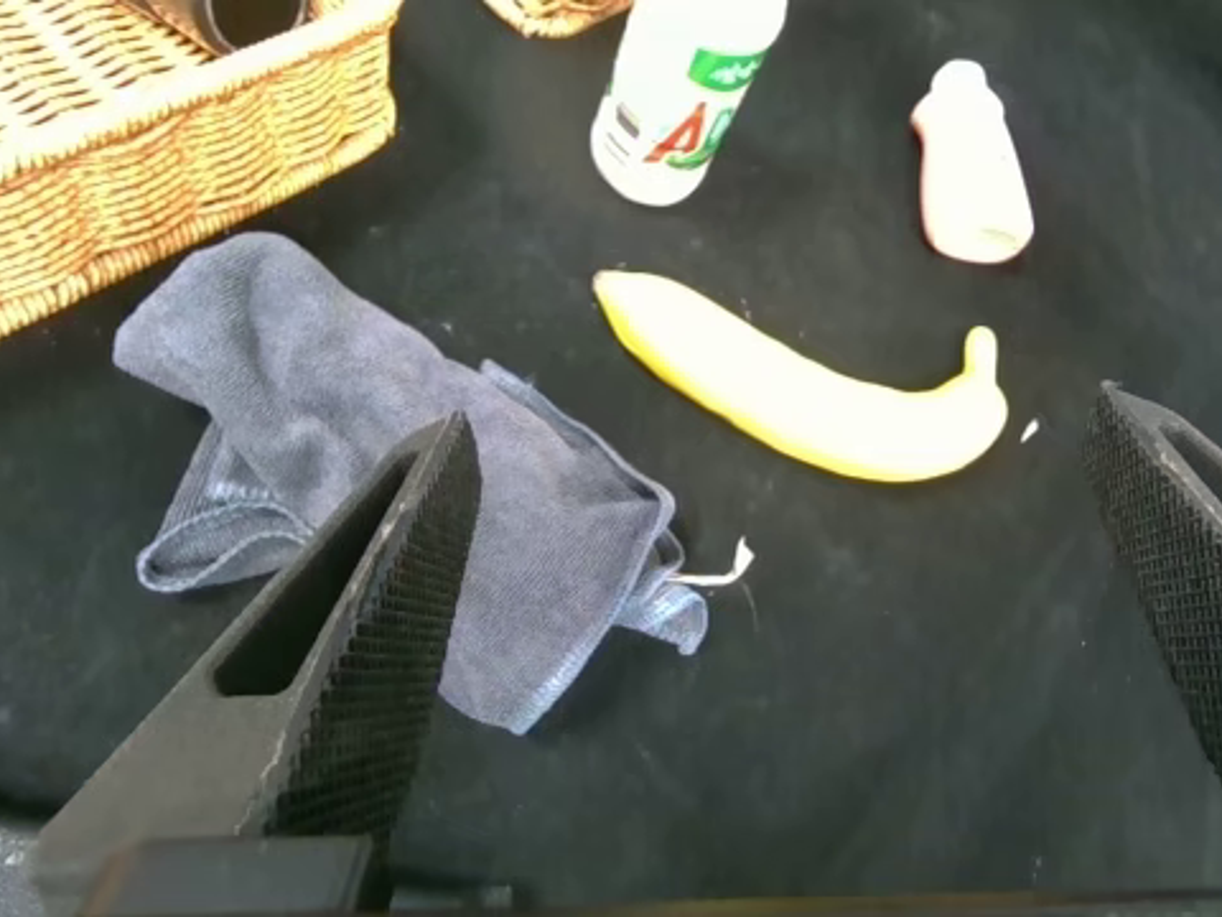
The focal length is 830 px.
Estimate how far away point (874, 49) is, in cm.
45.1
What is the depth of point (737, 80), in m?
0.300
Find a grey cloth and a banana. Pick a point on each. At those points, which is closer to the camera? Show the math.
Grey cloth: at (319, 380), depth ≈ 24.3 cm
Banana: at (869, 431), depth ≈ 31.6 cm
Depths: 24.3 < 31.6
Closer: grey cloth
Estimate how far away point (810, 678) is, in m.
0.300
